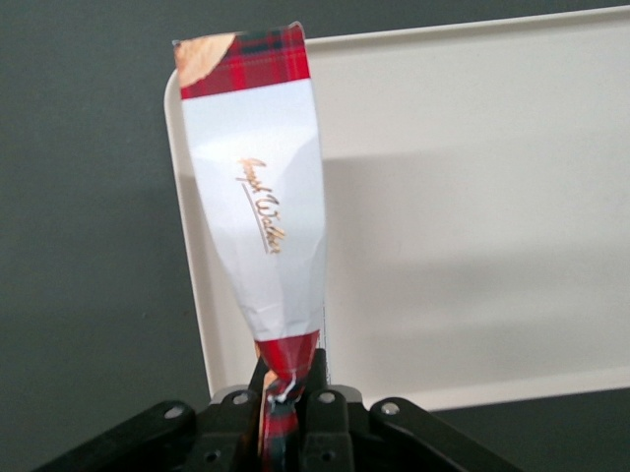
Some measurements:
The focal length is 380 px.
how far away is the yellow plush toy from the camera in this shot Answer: yellow plush toy not found
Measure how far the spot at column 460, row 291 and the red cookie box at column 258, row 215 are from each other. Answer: about 22.3 cm
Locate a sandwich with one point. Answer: not found
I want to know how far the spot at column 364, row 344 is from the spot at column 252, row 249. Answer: about 20.6 cm
